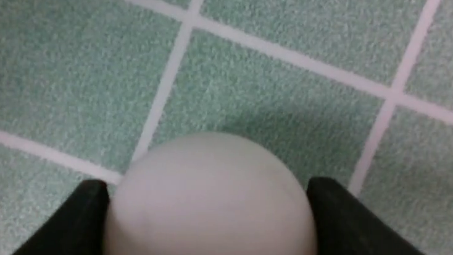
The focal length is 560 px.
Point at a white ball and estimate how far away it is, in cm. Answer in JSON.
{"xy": [210, 229], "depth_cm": 9.0}
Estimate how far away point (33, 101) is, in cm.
12.3
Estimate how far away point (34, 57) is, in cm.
12.2
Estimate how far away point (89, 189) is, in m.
0.11
